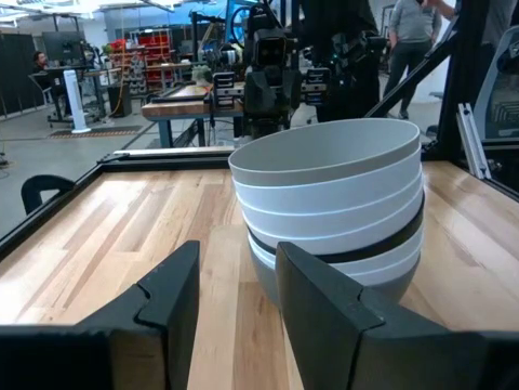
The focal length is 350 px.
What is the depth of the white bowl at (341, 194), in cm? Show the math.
Physical size ≈ 12.9 cm
Edge pixels: (243, 203), (419, 171)
Size in the image = sqrt((419 - 243)^2 + (203 - 171)^2) = 179 px
Depth = focal length * physical size / size in the image = 350 * 12.9 / 179 = 25.2 cm
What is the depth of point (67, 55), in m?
4.71
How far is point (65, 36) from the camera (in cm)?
464.2
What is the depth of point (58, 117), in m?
5.21
